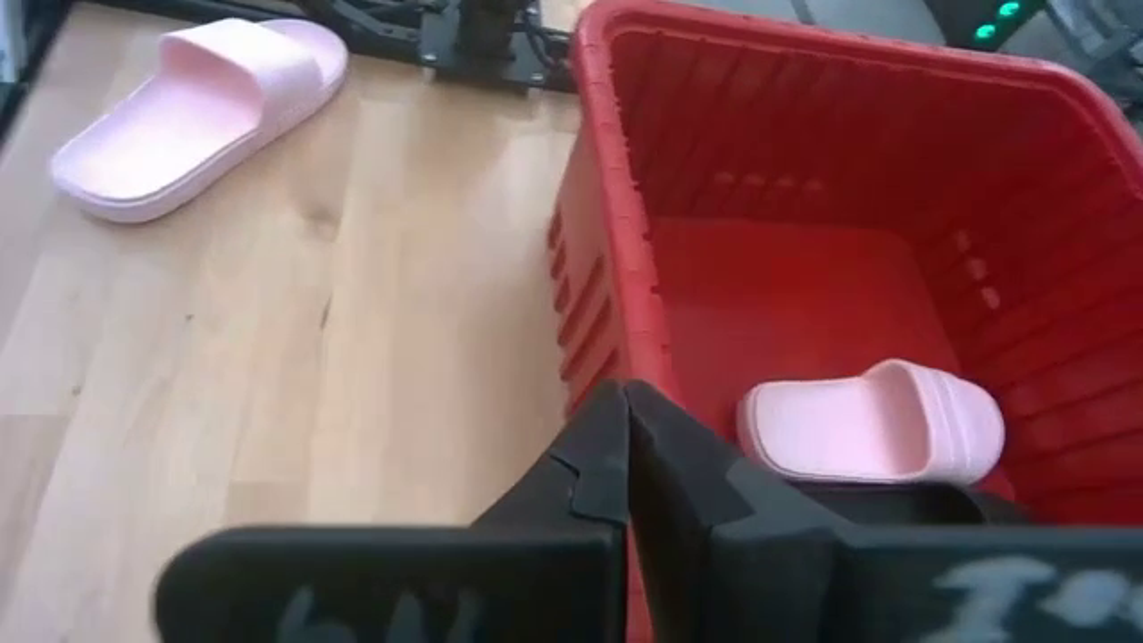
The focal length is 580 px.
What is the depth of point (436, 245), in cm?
49.0
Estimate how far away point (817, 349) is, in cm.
53.7
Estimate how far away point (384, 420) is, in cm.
41.0
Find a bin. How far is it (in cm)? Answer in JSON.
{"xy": [850, 199], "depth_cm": 57.3}
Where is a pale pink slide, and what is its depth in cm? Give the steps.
Location: (895, 425)
Edges: (869, 481), (871, 367)
Size in the image = sqrt((871 - 869)^2 + (481 - 367)^2) = 114 px
True size ≈ 9.7 cm
Depth = focal length * true size / size in the image = 580 * 9.7 / 114 = 49.4 cm
